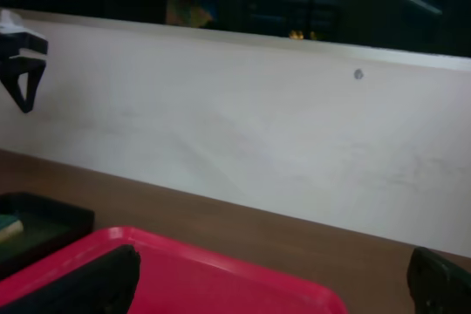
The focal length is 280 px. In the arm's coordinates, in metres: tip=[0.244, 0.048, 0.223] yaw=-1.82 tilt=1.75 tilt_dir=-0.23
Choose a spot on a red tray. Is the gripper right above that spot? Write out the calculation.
Red tray: at (196, 282)
Where the gripper would land: below the picture
Gap right in the picture ≈ -0.082 m
Gap up in the picture ≈ 0.271 m
Picture right, in the arm's axes = (cos(yaw), sin(yaw)) = (cos(-1.82), sin(-1.82)) = (-0.247, -0.969)
Picture up, in the arm's axes = (-sin(yaw), cos(yaw)) = (0.969, -0.247)
Move = gap right × picture right + gap up × picture up = -0.082 × (-0.247, -0.969) + 0.271 × (0.969, -0.247) = (0.283, 0.013) m
Goal = tip + move = (0.244, 0.048) + (0.283, 0.013) = (0.527, 0.061) m
Distance to move = √(0.283² + 0.013²) = 0.283 m
Lined up (within 0.02 m)? 0.283 ≥ 0.02, so no
